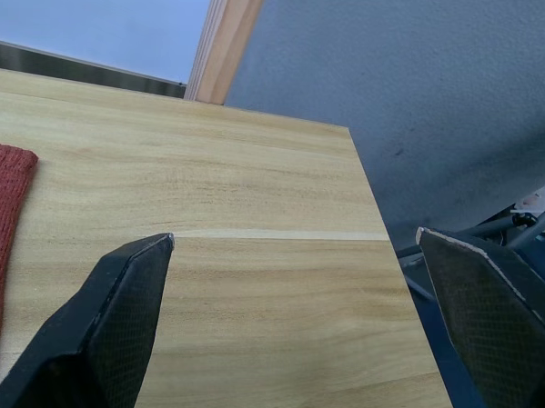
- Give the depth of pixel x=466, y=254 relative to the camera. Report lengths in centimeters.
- 8.2 centimeters
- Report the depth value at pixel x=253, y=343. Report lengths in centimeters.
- 15.4 centimeters
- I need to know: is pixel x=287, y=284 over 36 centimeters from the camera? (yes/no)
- no
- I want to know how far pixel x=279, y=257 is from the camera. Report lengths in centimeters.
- 18.7 centimeters
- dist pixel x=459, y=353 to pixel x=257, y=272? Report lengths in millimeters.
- 106 millimeters
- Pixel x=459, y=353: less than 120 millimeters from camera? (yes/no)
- yes
